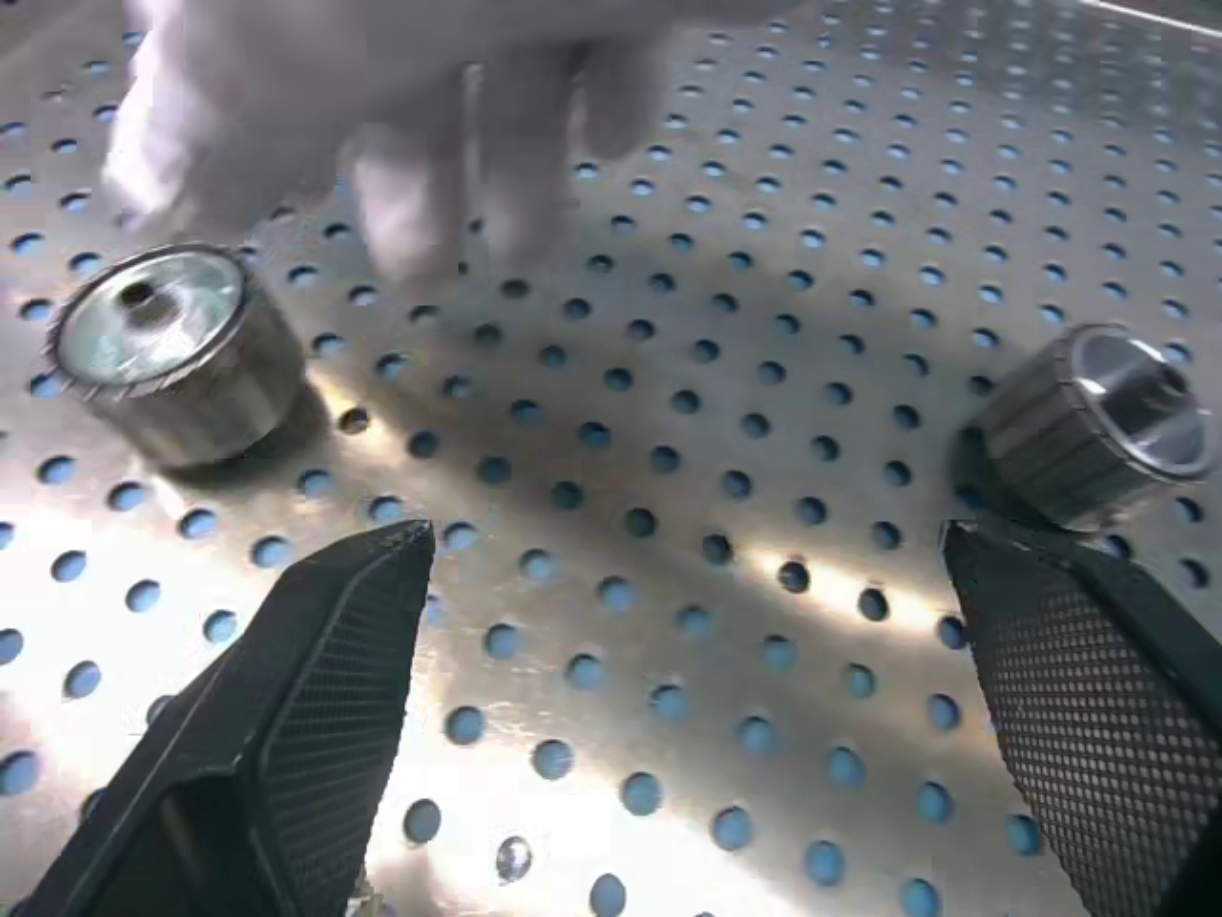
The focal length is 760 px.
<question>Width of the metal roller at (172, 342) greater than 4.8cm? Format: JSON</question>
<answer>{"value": false}</answer>
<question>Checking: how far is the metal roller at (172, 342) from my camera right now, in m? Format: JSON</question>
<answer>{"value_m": 0.131}</answer>
